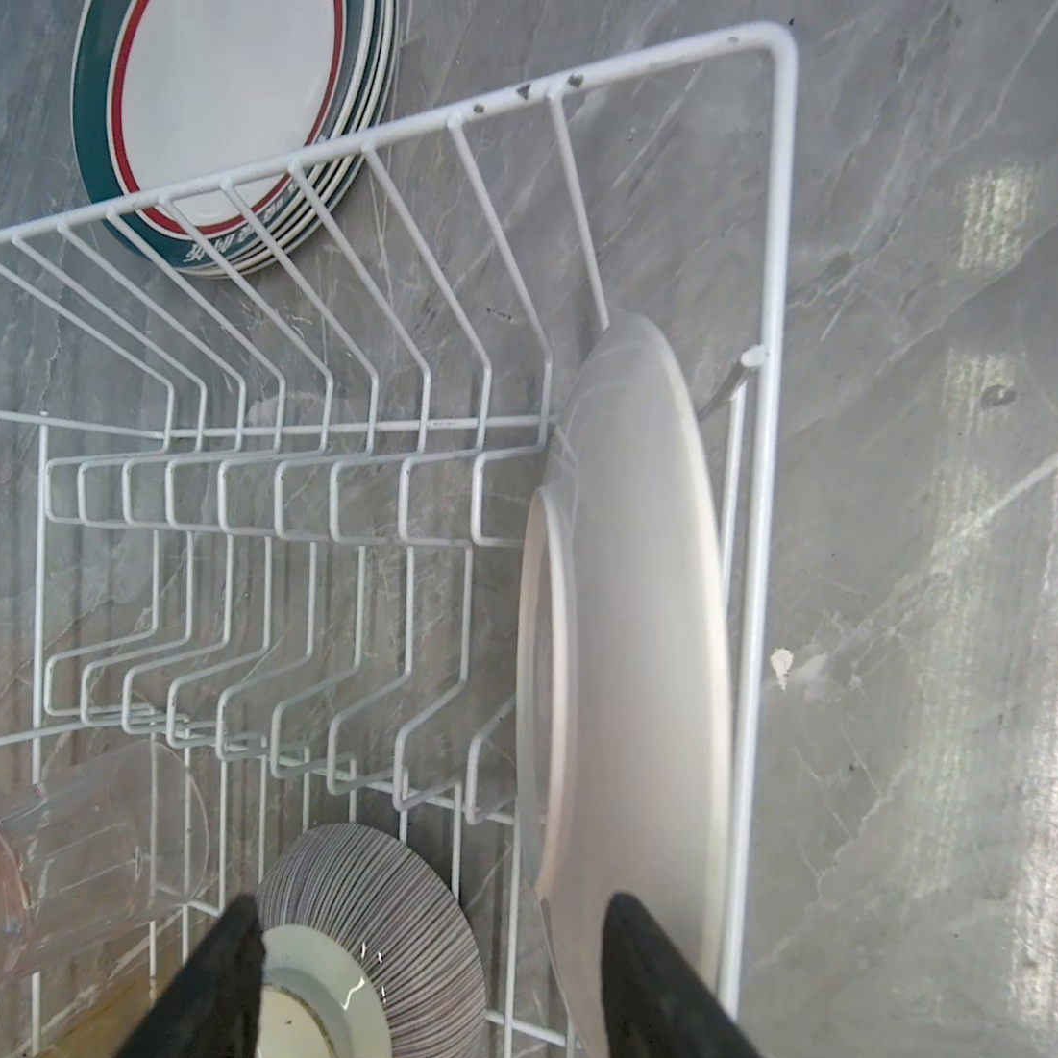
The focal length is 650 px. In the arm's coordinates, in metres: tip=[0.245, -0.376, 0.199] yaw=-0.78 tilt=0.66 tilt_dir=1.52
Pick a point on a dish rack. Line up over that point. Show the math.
Dish rack: at (776, 200)
Spot straight below the gripper: (532, 822)
Gap right in the picture ≈ 0.047 m
Gap up in the picture ≈ 0.119 m
Picture right, in the arm's axes = (cos(yaw), sin(yaw)) = (cos(-0.78), sin(-0.78)) = (0.711, -0.703)
Picture up, in the arm's axes = (-sin(yaw), cos(yaw)) = (0.703, 0.711)
Move = gap right * picture right + gap up * picture up = 0.047 * (0.711, -0.703) + 0.119 * (0.703, 0.711) = (0.117, 0.052) m
Target = tip + move = (0.245, -0.376) + (0.117, 0.052) = (0.362, -0.324) m
Distance to move = sqrt(0.117^2 + 0.052^2) = 0.128 m
Lined up to begin with (within 0.02 m)? 0.128 >= 0.02, so no
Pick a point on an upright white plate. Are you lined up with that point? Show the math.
Upright white plate: at (632, 650)
Spot straight below the gripper: (532, 822)
Gap right in the picture ≈ 0.024 m
Gap up in the picture ≈ 0.037 m
Picture right, in the arm's axes = (cos(yaw), sin(yaw)) = (cos(-0.78), sin(-0.78)) = (0.711, -0.703)
Picture up, in the arm's axes = (-sin(yaw), cos(yaw)) = (0.703, 0.711)
Move = gap right * picture right + gap up * picture up = 0.024 * (0.711, -0.703) + 0.037 * (0.703, 0.711) = (0.043, 0.009) m
Target = tip + move = (0.245, -0.376) + (0.043, 0.009) = (0.288, -0.367) m
Distance to move = sqrt(0.043^2 + 0.009^2) = 0.044 m
Lined up (within 0.02 m)? 0.044 >= 0.02, so no
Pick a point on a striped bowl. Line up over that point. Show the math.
Striped bowl: at (382, 959)
Spot straight below the gripper: (532, 822)
Gap right in the picture ≈ -0.082 m
Gap up in the picture ≈ -0.084 m
Picture right, in the arm's axes = (cos(yaw), sin(yaw)) = (cos(-0.78), sin(-0.78)) = (0.711, -0.703)
Picture up, in the arm's axes = (-sin(yaw), cos(yaw)) = (0.703, 0.711)
Move = gap right * picture right + gap up * picture up = -0.082 * (0.711, -0.703) + (-0.084) * (0.703, 0.711) = (-0.117, -0.002) m
Target = tip + move = (0.245, -0.376) + (-0.117, -0.002) = (0.128, -0.378) m
Distance to move = sqrt((-0.117)^2 + (-0.002)^2) = 0.117 m
Lined up to begin with (within 0.02 m)? 0.117 >= 0.02, so no
